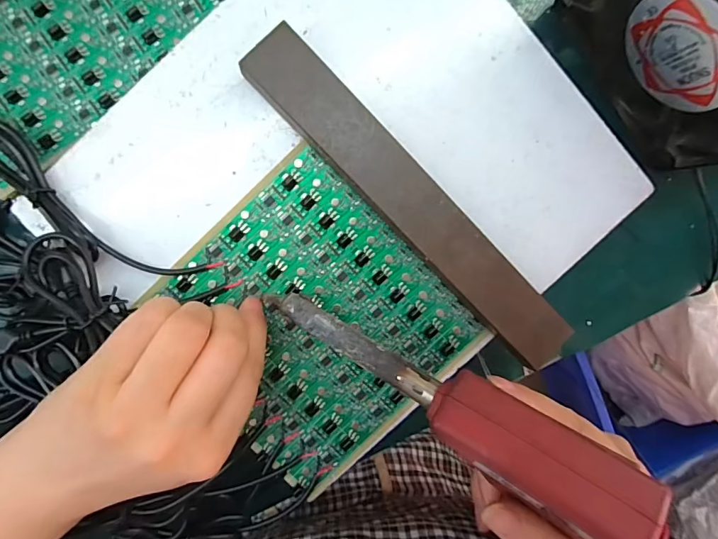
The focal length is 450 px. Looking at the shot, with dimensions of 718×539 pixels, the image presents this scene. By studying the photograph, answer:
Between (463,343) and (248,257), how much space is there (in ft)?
0.407

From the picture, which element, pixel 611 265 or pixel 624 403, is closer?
pixel 611 265

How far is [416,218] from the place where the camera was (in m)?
0.219

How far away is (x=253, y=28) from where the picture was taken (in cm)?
22.1

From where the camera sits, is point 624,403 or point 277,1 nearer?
point 277,1

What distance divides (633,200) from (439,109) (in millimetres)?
116

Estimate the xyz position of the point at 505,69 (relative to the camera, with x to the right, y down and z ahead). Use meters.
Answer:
(0.075, -0.103, 0.229)

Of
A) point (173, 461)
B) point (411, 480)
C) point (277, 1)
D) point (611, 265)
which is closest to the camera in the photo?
point (173, 461)

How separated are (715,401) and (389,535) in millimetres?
696

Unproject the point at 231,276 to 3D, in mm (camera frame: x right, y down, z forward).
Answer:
(-67, 4, 233)

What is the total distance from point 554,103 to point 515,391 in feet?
0.492

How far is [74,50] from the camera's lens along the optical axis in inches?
9.17

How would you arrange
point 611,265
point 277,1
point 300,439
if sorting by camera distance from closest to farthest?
point 277,1 < point 300,439 < point 611,265

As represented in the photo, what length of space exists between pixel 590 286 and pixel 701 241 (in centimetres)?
7.4

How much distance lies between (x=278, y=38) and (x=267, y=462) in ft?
0.706

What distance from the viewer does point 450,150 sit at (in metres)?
0.233

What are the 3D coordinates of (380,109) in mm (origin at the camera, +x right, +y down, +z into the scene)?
(11, -82, 228)

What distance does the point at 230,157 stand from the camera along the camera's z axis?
0.228 m

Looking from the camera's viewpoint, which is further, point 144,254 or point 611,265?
point 611,265

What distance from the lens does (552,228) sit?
0.240 m

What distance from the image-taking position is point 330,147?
21.3 centimetres

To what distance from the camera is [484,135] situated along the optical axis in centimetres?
23.3

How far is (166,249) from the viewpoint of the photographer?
232 millimetres
